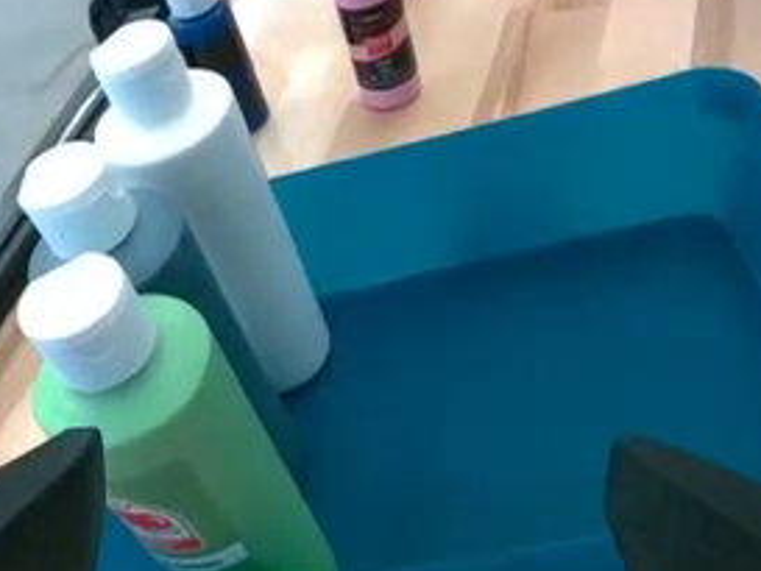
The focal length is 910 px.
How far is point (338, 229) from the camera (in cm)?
39.1
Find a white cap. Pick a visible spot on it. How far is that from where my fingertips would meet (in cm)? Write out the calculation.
Where the fingertips would meet: pixel (359, 469), depth ≈ 11.0 cm
White cap: pixel (85, 321), depth ≈ 20.6 cm
Forward = object depth − fingertip depth = 20.6 − 11.0 = 9.6 cm
Right of the fingertips ≈ -5.4 cm
Down from the fingertips ≈ -1.7 cm
Distance = √(forward² + right² + down²) = √(9.6² + (-5.4)² + (-1.7)²) = 11.1 cm
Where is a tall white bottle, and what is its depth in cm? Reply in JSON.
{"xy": [171, 135], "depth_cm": 29.1}
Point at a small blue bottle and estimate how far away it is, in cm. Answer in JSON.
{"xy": [202, 23], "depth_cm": 47.2}
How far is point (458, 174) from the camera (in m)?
0.372
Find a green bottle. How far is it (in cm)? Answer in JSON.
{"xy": [135, 377], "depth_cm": 22.1}
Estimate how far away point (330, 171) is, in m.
0.371
